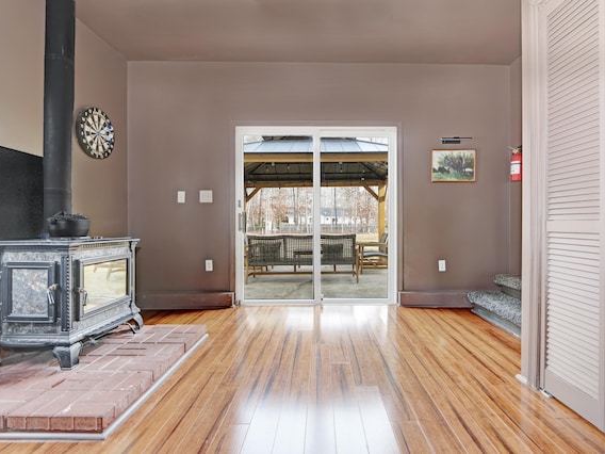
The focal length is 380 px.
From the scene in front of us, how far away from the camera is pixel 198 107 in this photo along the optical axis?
14.2ft

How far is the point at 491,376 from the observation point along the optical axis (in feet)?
7.60

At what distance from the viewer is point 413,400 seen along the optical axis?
78.9 inches

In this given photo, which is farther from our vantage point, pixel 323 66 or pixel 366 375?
pixel 323 66

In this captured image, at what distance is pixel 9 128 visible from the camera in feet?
8.58

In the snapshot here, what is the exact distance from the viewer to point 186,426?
1.79 m

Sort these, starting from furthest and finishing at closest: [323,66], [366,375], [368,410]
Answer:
[323,66], [366,375], [368,410]

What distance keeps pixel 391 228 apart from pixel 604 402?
289 centimetres

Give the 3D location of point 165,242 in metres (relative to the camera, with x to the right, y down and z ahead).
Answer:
(-1.54, 0.17, 4.35)

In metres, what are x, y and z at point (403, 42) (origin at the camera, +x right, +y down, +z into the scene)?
(1.00, -1.84, 3.73)

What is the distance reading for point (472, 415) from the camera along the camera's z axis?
1846mm

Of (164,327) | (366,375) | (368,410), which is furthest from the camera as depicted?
(164,327)

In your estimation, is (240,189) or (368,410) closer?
(368,410)

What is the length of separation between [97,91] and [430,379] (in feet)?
12.7

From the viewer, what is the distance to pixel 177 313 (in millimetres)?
4104

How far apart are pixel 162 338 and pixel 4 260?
1.11 metres

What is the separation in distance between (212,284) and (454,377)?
2.85m

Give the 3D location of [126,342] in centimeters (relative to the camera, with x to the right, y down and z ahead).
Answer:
(-126, 83, 277)

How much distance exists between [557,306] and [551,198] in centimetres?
59

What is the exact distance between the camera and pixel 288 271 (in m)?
4.62

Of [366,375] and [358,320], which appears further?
[358,320]

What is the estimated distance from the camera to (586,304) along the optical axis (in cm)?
180

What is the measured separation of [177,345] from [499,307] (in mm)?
2800
